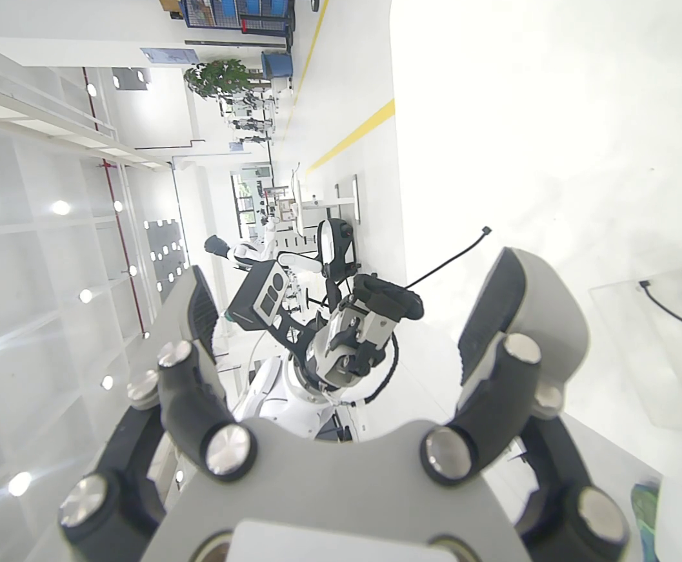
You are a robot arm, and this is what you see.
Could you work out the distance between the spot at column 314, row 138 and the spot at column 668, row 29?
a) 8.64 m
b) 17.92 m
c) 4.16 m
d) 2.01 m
c

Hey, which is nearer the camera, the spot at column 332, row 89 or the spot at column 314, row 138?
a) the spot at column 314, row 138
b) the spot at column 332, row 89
b

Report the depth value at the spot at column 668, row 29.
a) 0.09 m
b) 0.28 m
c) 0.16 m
c

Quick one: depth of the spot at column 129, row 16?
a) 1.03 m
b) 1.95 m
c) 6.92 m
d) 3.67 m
d

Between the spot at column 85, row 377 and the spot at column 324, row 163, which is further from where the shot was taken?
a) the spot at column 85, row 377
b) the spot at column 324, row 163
a

